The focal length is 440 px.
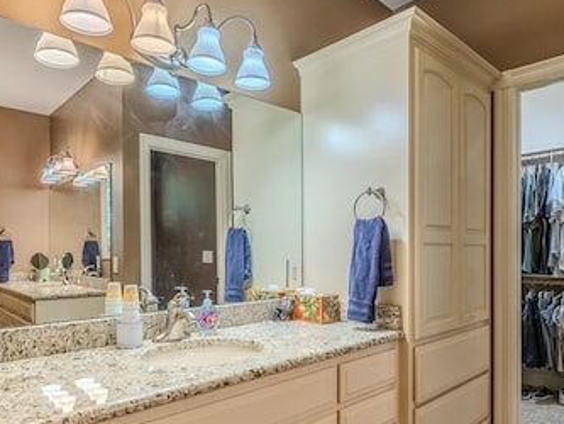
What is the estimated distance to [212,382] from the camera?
113 centimetres

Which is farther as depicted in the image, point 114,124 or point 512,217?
point 512,217

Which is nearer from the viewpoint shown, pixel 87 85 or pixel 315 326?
pixel 87 85

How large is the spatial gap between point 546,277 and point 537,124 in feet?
4.36

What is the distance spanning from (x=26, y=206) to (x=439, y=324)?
173 centimetres

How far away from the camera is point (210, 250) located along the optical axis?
2.00 m

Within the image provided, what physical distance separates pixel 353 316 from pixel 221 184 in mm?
846

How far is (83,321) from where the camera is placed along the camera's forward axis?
150 cm

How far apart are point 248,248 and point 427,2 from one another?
2.00 m

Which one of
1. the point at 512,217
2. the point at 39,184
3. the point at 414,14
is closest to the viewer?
the point at 39,184

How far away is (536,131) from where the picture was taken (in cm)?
398

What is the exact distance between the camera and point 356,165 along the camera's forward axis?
2.09 metres

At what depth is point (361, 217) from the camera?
6.75 ft

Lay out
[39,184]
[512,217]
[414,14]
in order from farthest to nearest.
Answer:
[512,217] > [414,14] > [39,184]

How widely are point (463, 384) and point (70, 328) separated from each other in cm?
180

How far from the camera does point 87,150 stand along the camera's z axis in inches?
65.7

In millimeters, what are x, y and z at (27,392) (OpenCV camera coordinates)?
(-609, 434, 1027)

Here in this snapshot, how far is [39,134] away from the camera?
153 cm

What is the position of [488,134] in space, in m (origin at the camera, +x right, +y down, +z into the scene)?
(1.12, -0.41, 2.47)

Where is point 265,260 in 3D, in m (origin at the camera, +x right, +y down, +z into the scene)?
(-0.08, 0.24, 2.16)

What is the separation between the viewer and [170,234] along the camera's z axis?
188 cm

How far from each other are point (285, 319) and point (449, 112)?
1246 mm

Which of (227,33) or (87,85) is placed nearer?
(87,85)
